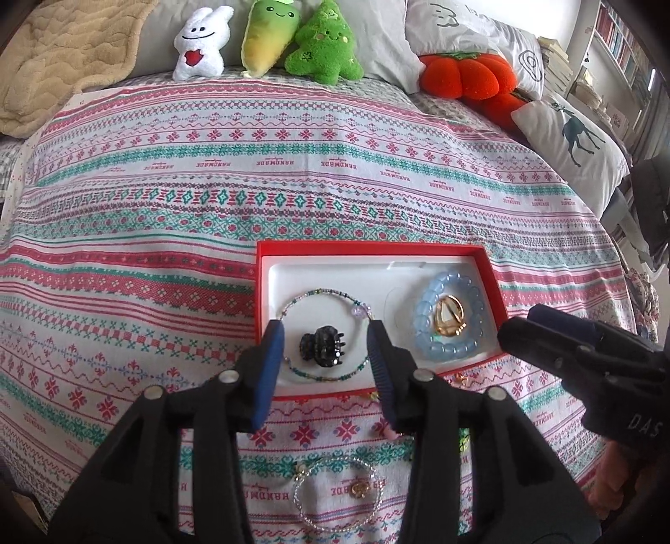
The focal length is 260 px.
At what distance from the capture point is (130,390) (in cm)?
12.4

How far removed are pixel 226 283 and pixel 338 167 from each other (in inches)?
6.92

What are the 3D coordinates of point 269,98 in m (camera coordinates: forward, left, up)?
(0.298, 0.076, 0.230)

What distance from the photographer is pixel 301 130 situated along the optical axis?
290 mm

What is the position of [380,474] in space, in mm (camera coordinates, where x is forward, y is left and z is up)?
(135, -40, -149)

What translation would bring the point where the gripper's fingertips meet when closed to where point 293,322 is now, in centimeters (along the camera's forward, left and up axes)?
(2.4, 1.9, -0.1)

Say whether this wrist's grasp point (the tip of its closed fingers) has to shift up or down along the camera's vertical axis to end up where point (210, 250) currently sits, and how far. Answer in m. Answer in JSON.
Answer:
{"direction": "up", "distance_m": 0.046}

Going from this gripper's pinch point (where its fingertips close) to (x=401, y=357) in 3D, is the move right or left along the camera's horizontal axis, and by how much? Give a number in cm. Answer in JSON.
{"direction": "right", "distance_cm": 2.9}

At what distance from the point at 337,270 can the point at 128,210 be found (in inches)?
7.82

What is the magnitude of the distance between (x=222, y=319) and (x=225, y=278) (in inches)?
1.32

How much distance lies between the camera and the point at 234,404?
6.9 cm

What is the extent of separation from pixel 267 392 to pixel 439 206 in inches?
11.52

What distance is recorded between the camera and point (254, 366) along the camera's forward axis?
0.086m

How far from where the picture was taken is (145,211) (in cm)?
18.9

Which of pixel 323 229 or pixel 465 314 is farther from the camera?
pixel 323 229

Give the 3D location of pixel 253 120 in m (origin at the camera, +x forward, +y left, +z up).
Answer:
(0.284, 0.090, 0.183)

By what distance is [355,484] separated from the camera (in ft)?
0.426

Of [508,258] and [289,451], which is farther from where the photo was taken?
[508,258]

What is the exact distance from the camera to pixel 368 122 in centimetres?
31.6

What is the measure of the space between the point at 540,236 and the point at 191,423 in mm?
476

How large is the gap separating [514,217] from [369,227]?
27.2 centimetres

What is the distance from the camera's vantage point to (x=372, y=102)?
343 millimetres

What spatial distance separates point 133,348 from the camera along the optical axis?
0.137 metres

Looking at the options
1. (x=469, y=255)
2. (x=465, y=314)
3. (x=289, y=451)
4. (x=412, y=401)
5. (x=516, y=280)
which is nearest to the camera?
(x=412, y=401)

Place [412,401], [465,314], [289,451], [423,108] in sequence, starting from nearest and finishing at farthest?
[412,401] → [289,451] → [465,314] → [423,108]

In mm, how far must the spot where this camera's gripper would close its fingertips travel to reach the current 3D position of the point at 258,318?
36

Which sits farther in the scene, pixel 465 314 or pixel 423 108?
pixel 423 108
